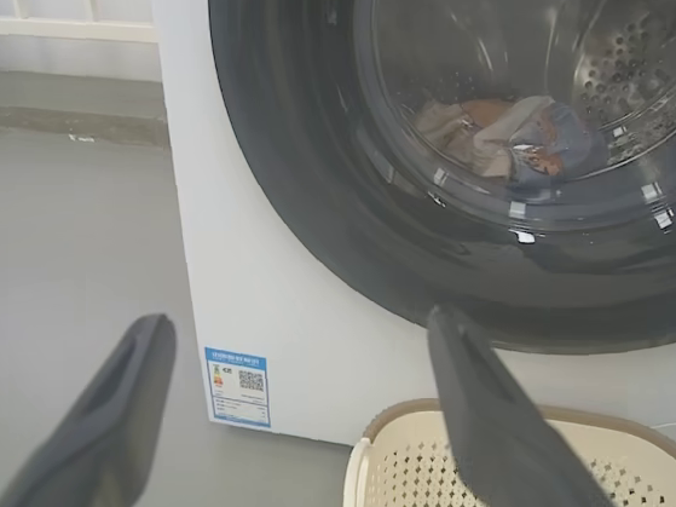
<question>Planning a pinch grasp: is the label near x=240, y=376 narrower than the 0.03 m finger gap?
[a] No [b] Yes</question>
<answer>[a] No</answer>
